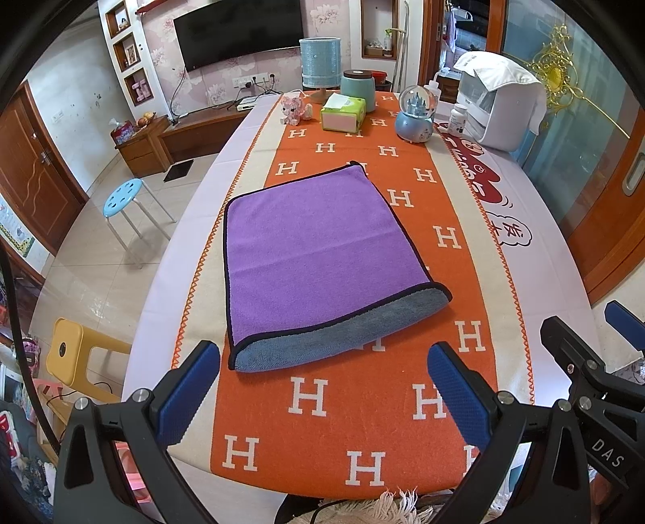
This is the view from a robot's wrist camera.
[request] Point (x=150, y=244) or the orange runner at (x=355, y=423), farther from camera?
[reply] point (x=150, y=244)
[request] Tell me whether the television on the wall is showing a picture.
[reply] No, its screen is dark.
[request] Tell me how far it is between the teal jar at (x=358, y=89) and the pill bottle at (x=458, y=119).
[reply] approx. 12.0 inches
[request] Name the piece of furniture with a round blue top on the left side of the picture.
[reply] A stool
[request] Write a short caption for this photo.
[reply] Robot grippers reach toward a purple cloth with a folded edge on a table in a living room.
